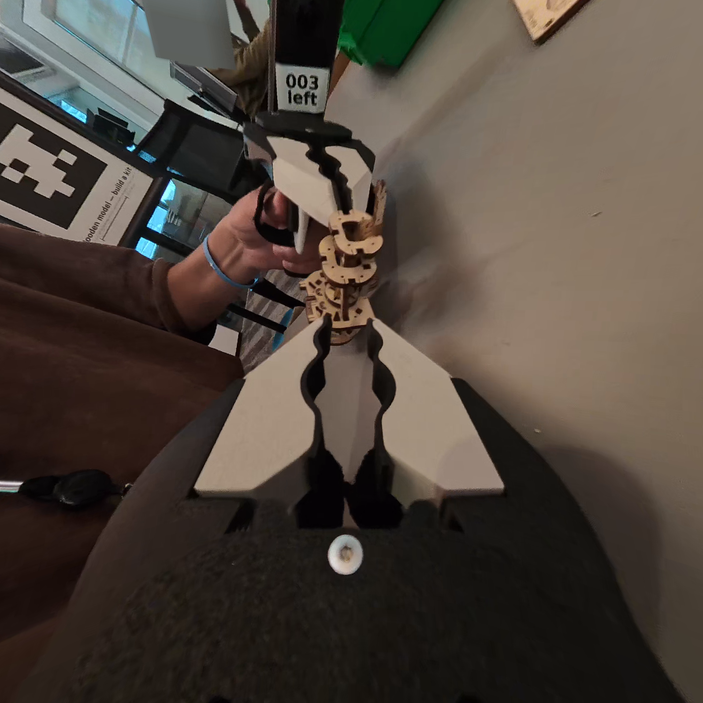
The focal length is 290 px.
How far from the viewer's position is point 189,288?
0.344 m

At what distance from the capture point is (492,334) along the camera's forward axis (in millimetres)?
135

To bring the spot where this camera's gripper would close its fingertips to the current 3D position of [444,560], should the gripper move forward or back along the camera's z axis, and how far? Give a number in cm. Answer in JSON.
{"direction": "back", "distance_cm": 10.3}

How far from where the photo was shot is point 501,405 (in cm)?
12.0

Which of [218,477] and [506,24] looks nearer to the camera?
[218,477]

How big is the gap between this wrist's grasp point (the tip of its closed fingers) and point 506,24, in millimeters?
250

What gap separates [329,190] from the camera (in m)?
0.152

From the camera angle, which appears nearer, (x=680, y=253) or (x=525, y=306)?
(x=680, y=253)

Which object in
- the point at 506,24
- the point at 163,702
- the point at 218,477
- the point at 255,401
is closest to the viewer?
the point at 163,702

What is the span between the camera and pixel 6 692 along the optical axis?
0.147 m

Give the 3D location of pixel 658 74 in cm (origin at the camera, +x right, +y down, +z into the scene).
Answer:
(12.2, -11.0, 11.8)

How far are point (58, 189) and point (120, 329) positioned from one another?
15.88 inches

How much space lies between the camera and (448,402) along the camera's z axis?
3.38 inches

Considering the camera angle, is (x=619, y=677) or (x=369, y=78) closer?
(x=619, y=677)

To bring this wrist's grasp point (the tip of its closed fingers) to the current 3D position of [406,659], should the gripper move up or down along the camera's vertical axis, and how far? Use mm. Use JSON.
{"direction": "down", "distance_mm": 56}

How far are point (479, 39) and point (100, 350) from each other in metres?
0.428

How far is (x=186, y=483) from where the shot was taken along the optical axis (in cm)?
6.5

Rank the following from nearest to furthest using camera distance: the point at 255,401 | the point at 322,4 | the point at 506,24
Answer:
the point at 255,401, the point at 322,4, the point at 506,24

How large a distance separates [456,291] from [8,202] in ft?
2.254

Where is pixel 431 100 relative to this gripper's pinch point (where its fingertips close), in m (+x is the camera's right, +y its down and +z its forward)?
(0.070, -0.204, 0.104)

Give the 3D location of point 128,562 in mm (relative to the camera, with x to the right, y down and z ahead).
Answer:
(-39, 37, 52)

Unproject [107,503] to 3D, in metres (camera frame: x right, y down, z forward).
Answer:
(-0.192, 0.120, 0.232)

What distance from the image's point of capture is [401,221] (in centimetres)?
22.6

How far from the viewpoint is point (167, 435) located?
27.9 cm

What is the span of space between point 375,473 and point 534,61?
0.841ft

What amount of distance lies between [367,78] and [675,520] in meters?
0.564

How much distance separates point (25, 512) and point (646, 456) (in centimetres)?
34.4
